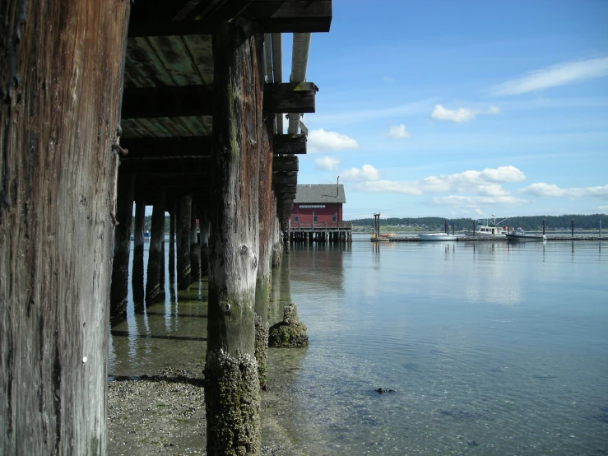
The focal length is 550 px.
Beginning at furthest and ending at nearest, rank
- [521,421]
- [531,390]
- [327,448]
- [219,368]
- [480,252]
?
[480,252], [531,390], [521,421], [327,448], [219,368]

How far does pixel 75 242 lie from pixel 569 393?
7506mm

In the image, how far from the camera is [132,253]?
55906mm

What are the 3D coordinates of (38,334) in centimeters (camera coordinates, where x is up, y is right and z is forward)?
(-29, -73, 151)

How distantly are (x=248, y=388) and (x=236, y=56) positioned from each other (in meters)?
2.51

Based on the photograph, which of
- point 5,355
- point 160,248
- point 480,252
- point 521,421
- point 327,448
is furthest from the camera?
point 480,252

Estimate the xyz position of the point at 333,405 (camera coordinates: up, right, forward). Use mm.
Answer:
(-2056, 343, 6402)

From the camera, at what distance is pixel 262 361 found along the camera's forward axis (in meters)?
6.57

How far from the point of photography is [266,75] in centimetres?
729

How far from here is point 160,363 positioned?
7.84m

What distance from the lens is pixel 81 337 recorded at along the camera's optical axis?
5.35 feet

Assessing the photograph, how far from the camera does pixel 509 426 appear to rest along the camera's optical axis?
6047mm

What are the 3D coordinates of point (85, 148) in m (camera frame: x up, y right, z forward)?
(0.23, -0.64, 1.62)

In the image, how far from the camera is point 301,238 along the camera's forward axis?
6675 centimetres

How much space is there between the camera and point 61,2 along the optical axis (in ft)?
4.98

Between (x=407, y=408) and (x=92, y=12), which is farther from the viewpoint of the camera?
(x=407, y=408)

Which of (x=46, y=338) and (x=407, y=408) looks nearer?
(x=46, y=338)

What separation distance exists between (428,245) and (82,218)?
238 feet

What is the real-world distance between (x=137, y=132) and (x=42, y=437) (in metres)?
8.71

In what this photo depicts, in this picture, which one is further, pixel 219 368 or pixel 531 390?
pixel 531 390

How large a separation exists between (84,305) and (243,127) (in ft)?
9.02

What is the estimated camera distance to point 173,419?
5.33 metres

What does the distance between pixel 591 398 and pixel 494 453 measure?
8.69 ft
